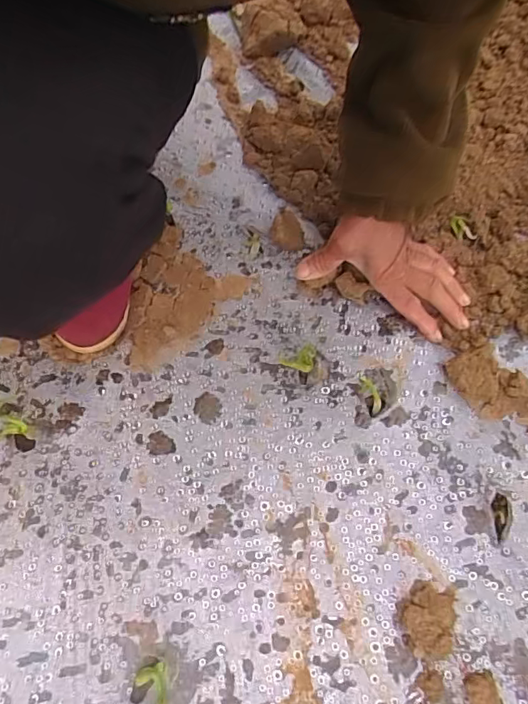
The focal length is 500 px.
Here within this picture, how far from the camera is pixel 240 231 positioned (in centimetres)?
51.5

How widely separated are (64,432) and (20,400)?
0.054 metres

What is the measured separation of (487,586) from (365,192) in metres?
0.312

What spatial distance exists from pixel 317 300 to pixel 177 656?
312mm

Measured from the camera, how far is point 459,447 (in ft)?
1.313

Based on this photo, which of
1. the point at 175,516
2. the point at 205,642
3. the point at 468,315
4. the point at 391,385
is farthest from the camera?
the point at 468,315

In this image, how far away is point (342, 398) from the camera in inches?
16.78

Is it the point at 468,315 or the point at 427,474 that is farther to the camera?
the point at 468,315

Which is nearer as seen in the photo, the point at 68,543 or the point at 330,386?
the point at 68,543

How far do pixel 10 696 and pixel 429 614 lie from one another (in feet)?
0.958

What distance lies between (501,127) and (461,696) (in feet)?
1.873

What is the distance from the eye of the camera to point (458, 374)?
42.1 cm

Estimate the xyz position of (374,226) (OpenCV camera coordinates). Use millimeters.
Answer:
(94, -107, 426)

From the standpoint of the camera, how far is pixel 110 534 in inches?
14.96

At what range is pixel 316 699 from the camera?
0.338 meters

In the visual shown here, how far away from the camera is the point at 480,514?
377 mm

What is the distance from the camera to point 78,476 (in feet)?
1.313

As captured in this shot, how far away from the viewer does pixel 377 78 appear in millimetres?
385

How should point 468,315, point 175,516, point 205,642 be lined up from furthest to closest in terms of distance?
1. point 468,315
2. point 175,516
3. point 205,642

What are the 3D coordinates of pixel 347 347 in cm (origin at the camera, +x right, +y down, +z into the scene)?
(7.5, -0.4, 44.9)

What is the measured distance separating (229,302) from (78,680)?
0.320 meters

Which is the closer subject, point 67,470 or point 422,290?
point 67,470

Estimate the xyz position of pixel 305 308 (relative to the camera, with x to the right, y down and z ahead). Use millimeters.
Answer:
(39, -41, 472)
